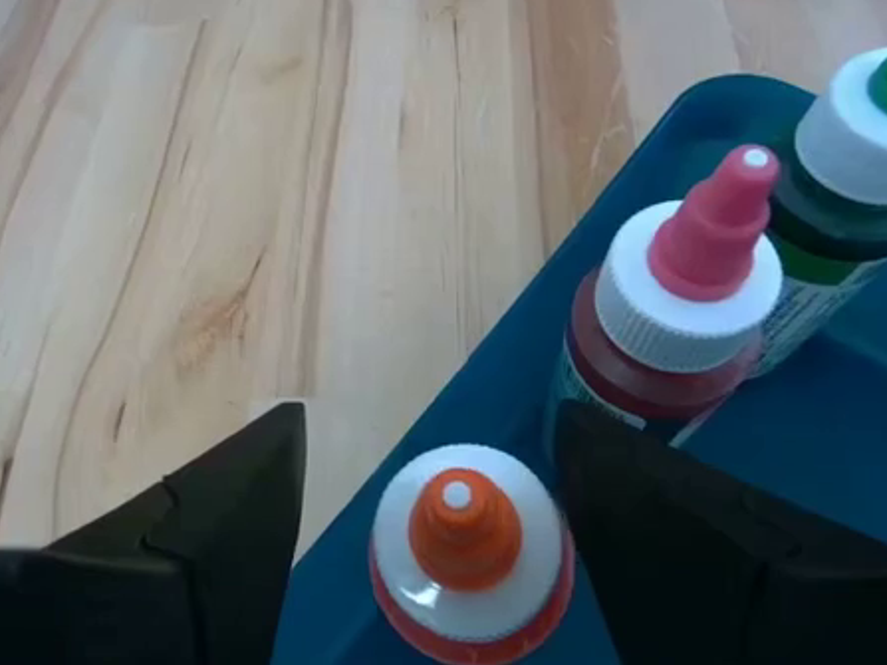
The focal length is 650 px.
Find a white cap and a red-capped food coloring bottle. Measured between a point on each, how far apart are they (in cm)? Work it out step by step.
White cap: at (886, 159), depth ≈ 11.4 cm
Red-capped food coloring bottle: at (675, 302), depth ≈ 10.0 cm
Offset in the image plane ≈ 5.1 cm
Depth offset = 11.4 - 10.0 = 1.4 cm
Distance = √(offset in the image plane² + depth offset²) = √(5.1² + 1.4²) = 5.3 cm
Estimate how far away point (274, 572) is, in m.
0.09
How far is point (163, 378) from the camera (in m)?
0.22
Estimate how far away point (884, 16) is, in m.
0.25
